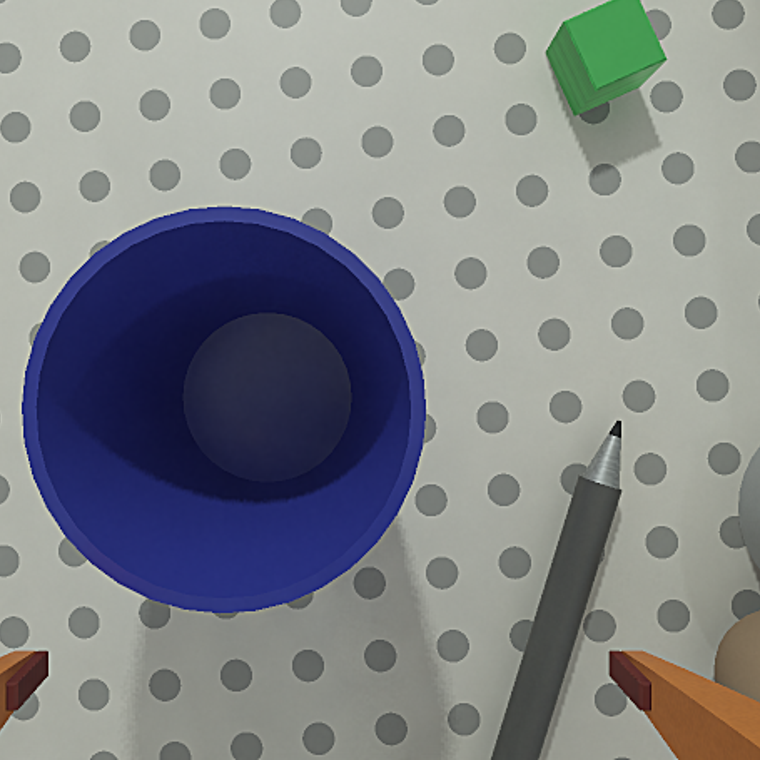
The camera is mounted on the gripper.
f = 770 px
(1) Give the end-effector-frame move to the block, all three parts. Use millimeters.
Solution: 77 mm to the right / 144 mm up / 64 mm forward.
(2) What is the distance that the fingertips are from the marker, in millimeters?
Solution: 98 mm.
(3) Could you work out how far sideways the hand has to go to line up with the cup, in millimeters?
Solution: 32 mm to the left.
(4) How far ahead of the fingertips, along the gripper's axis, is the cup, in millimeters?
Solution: 83 mm.
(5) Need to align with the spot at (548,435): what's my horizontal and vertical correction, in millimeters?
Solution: 67 mm to the right / 36 mm up.
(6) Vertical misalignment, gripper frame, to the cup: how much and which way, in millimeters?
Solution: 44 mm up.
